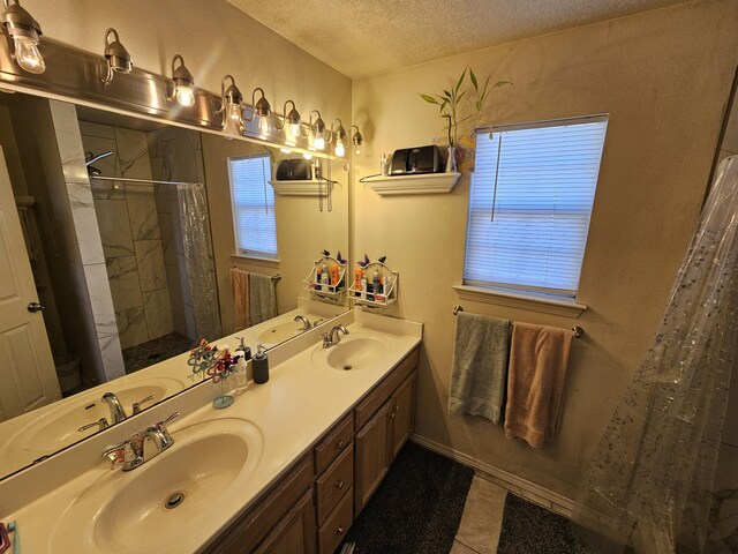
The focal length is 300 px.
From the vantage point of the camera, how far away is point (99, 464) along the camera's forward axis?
0.95 m

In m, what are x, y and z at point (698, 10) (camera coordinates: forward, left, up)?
(1.14, -1.25, 1.01)

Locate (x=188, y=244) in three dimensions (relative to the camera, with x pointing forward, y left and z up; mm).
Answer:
(1226, 733, 133)

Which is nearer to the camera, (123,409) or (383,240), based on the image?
(123,409)

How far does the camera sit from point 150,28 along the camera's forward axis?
1005 millimetres

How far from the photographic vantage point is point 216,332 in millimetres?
1348

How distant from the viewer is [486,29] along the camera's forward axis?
53.5 inches

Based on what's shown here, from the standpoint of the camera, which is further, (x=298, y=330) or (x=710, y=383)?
(x=298, y=330)

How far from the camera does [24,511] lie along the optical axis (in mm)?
807

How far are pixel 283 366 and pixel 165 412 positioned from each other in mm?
553

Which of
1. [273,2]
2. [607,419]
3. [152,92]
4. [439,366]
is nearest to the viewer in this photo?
[152,92]

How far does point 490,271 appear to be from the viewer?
1.72 m

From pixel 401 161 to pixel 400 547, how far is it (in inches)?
78.4

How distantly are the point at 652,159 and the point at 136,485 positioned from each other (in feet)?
7.32

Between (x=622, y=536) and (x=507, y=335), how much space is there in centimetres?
99

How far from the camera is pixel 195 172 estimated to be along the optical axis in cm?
123

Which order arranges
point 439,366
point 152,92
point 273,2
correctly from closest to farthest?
point 152,92
point 273,2
point 439,366

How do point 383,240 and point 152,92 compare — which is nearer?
point 152,92

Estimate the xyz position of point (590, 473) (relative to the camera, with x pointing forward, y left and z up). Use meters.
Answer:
(1.45, -1.07, -0.95)

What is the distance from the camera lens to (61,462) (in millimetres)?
876

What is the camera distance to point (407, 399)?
1927 millimetres

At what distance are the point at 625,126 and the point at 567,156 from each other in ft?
0.73

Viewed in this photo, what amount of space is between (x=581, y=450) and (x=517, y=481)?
44 centimetres
